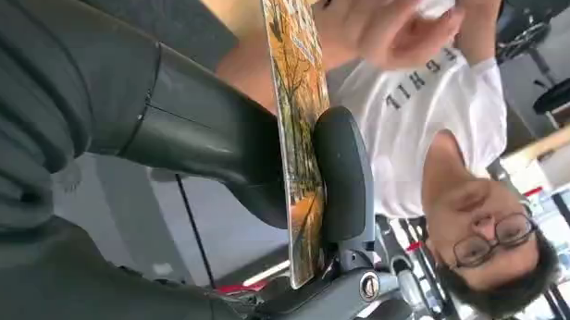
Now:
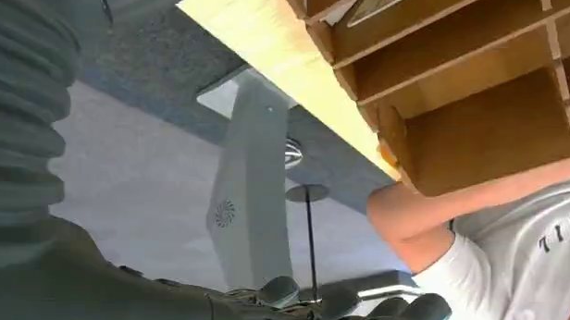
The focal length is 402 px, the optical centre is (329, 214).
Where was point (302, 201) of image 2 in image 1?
[172, 181]
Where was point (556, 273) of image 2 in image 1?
[408, 125]
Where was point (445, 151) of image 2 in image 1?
out of view
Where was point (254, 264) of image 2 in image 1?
[117, 222]
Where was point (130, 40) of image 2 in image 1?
out of view
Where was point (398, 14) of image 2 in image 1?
out of view
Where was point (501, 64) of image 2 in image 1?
out of view
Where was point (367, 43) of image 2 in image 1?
out of view
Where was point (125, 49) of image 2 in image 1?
out of view
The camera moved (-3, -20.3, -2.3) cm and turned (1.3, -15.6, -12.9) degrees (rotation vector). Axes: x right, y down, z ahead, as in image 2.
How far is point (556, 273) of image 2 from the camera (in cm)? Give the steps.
Same point in image 1: (408, 125)
Lens distortion: small
Without the rotation = (408, 125) rotated by (-1.3, 15.6, 12.9) degrees = (549, 161)
Parallax in y = 161 - 273 = -112 px
Pixels from centre = 161 - 214 = -53 px
Depth = (focal length · move down - pixels from centre · move ahead) / parallax = (402 · (-20.3) - (-53) · (-2.3)) / (-112) = (-8160.6 - 121.9) / (-112) = -8282.5 / (-112) = 74.0 cm
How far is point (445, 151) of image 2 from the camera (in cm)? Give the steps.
Same point in image 1: out of view, so can't triangulate
Depth by eye ≈ 26.5 cm
